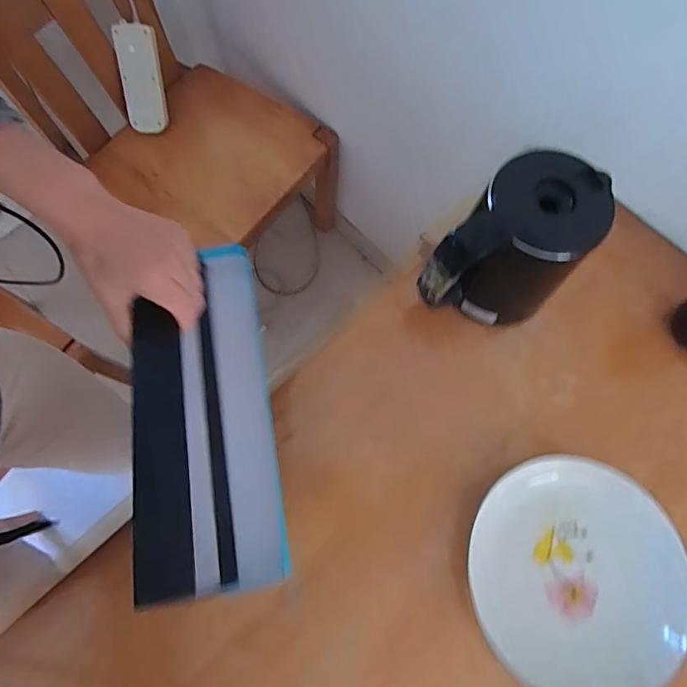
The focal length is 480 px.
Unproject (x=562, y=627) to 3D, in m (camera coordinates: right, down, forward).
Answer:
(0.201, 0.257, 0.456)

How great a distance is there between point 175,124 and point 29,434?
75.3 centimetres

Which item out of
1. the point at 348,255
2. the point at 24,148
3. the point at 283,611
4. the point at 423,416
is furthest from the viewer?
the point at 348,255

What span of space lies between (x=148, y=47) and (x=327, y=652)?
3.566 feet

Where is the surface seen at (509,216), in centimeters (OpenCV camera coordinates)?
(14.3, -11.1, 40.6)

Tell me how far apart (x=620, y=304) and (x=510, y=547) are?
30.9cm

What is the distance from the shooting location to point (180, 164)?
1039 mm

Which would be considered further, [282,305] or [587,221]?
[282,305]

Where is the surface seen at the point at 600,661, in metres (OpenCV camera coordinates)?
(0.224, 0.275, 0.437)

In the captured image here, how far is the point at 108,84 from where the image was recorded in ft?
3.221

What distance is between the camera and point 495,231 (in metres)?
0.401

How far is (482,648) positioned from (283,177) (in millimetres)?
897

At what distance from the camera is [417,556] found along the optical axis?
48.7cm

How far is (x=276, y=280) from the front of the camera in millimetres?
1436

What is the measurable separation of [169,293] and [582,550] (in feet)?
1.485

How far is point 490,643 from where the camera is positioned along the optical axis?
44.9 cm

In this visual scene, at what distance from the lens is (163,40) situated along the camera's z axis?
1072mm

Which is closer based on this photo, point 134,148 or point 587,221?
point 587,221

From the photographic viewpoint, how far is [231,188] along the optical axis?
1.031 meters

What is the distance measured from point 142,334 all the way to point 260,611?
0.290 metres

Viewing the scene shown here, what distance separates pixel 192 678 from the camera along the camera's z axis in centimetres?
46.3

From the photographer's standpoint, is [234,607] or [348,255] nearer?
[234,607]

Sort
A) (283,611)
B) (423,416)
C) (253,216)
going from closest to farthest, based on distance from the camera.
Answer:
(283,611) < (423,416) < (253,216)
